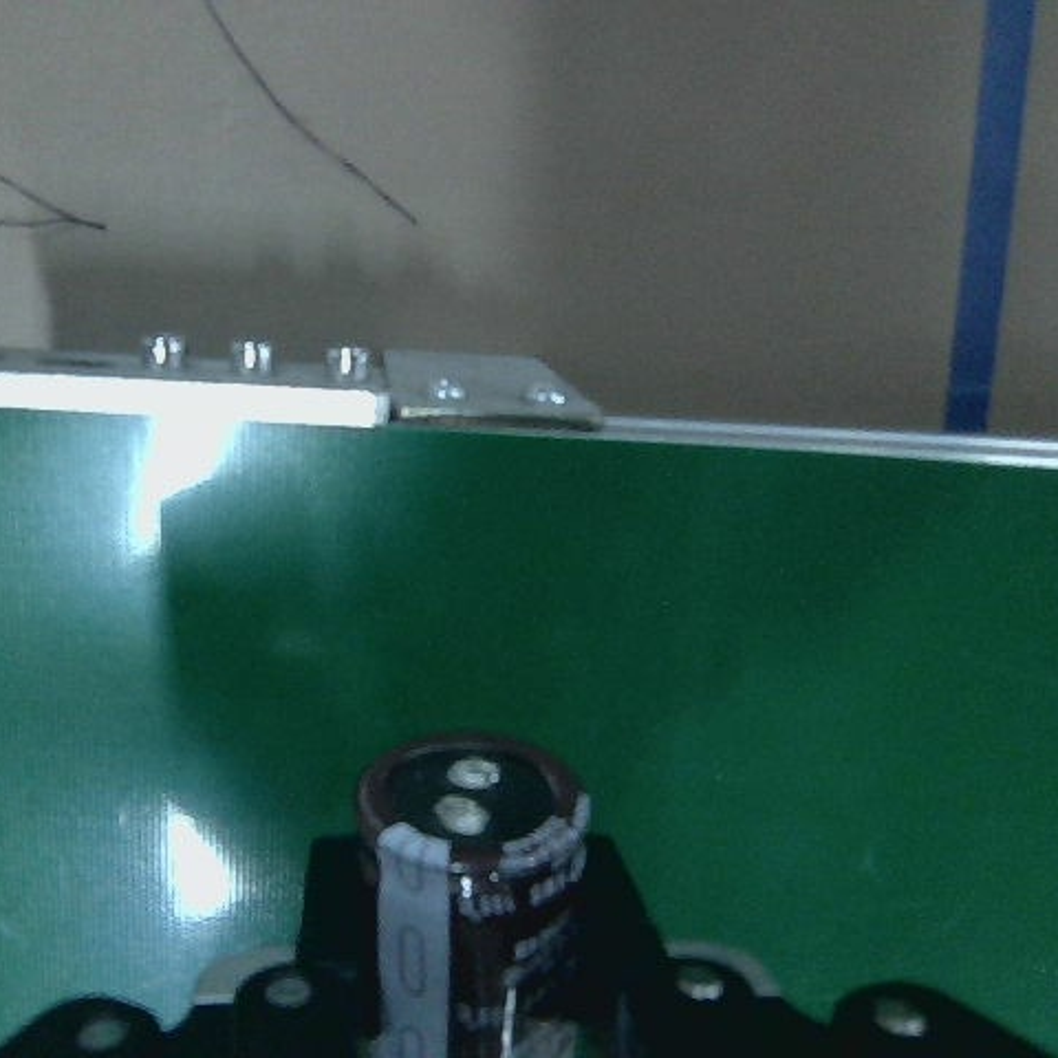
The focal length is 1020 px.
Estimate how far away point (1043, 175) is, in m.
0.213
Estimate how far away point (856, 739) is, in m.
0.174
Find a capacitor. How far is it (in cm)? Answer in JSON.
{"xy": [474, 821], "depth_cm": 13.9}
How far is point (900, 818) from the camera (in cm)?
17.8
